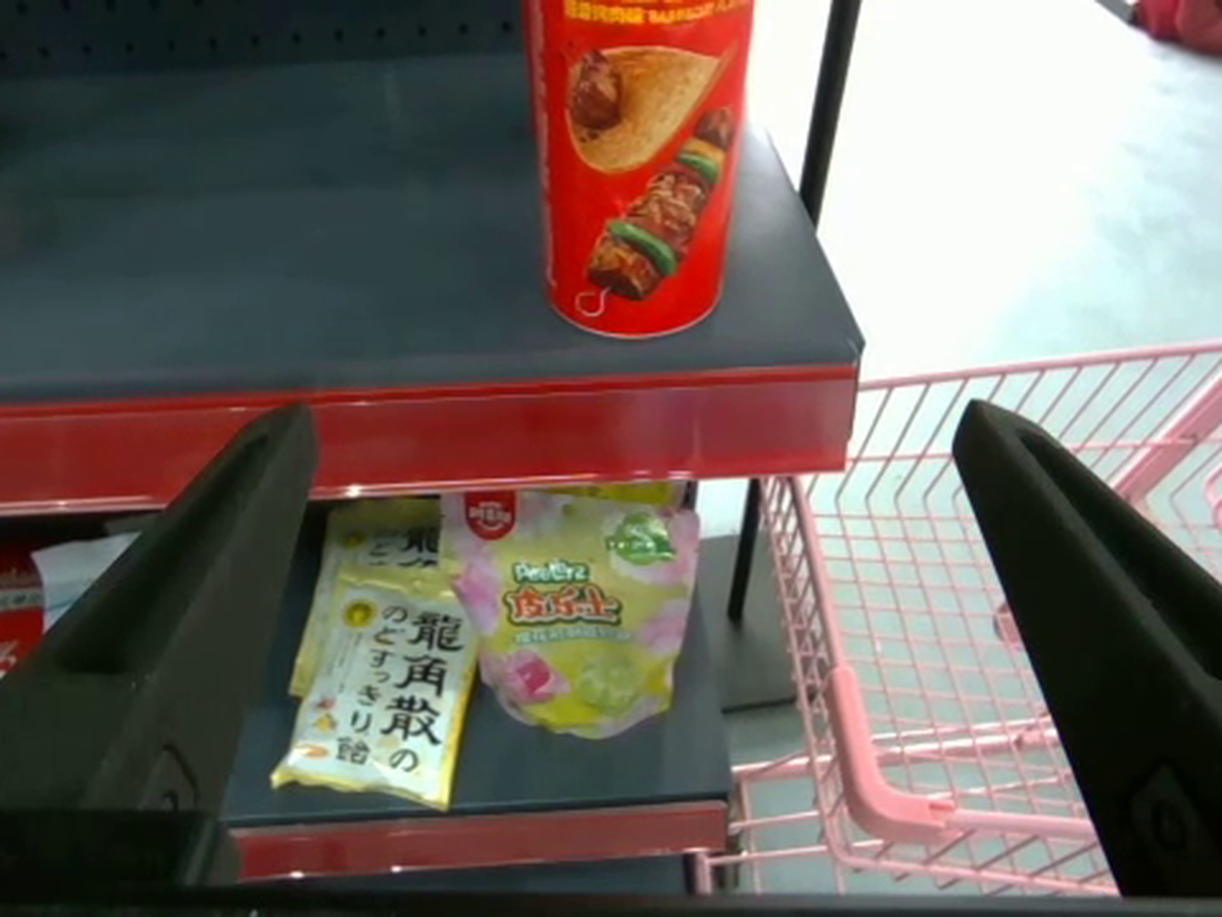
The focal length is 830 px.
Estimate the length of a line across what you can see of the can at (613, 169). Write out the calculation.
Real size: about 6.2 cm
Endpoints: (540, 169), (734, 169)
Apparent size = 734 - 540 = 194 px
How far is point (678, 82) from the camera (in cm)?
23.2
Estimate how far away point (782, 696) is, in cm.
118.9
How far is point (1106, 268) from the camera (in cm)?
194.3
